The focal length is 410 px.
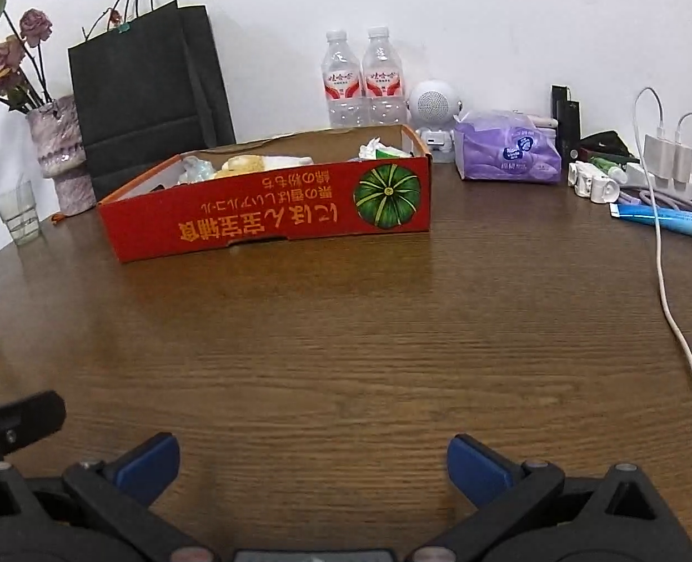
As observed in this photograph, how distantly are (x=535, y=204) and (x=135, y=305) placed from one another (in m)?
0.424

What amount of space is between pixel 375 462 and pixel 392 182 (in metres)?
0.250

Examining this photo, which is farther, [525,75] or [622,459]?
[525,75]

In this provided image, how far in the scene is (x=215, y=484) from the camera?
0.160 m

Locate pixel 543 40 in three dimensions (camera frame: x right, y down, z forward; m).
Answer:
(0.343, -0.425, 0.567)

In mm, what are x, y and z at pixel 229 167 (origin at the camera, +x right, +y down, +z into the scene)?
(-139, -142, 479)

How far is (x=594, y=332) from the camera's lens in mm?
230

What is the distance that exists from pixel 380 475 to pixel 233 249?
0.925 feet

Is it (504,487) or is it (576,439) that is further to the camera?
(576,439)

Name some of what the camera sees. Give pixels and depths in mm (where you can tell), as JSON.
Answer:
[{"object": "purple tissue pack", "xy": [507, 147], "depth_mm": 491}, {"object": "white cable", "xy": [669, 317]}, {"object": "blue tube", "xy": [670, 219]}]

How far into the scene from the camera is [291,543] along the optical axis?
13.3 cm

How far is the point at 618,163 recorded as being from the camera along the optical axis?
0.551m

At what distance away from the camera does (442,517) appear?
0.455 feet

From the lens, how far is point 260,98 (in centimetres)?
67.5

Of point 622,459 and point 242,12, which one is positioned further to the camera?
point 242,12

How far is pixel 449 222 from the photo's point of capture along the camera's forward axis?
39.8 cm

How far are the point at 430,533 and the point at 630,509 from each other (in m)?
0.089

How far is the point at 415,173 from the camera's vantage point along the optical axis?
13.66 inches
